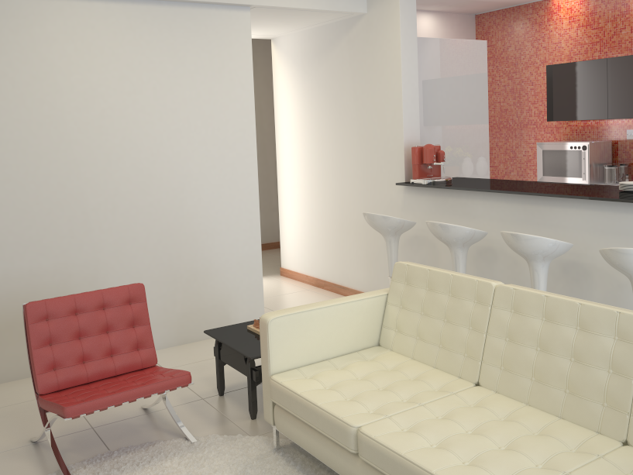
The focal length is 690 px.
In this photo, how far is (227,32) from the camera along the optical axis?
18.3 ft

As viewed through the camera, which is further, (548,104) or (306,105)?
(548,104)

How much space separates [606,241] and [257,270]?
9.39 ft

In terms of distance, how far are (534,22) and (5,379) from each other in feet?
23.0

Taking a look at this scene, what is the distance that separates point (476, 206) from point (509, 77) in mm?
4136

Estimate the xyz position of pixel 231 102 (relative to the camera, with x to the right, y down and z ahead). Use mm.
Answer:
(-714, -1127, 5673)

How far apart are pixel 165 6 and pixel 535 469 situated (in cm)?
428

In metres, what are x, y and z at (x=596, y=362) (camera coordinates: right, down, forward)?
(1.15, 0.51, 2.86)

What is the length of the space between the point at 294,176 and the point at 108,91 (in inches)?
114

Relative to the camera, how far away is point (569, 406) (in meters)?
2.94

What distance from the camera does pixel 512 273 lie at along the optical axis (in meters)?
5.13

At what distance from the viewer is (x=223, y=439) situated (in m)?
3.93

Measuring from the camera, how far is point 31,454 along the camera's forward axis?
3880 mm

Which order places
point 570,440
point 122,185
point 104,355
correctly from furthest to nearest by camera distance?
1. point 122,185
2. point 104,355
3. point 570,440

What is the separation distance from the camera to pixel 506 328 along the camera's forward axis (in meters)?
3.28

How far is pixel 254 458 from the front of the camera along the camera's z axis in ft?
12.1

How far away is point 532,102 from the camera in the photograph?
8.56 m

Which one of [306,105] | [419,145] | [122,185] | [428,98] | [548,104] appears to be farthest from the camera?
[548,104]

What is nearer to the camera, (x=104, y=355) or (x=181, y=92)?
(x=104, y=355)

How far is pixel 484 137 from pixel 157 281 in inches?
136

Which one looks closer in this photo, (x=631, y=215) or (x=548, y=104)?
(x=631, y=215)

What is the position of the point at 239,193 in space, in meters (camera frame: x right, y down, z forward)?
(-0.66, -0.38, 5.81)

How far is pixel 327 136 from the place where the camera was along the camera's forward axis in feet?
23.0
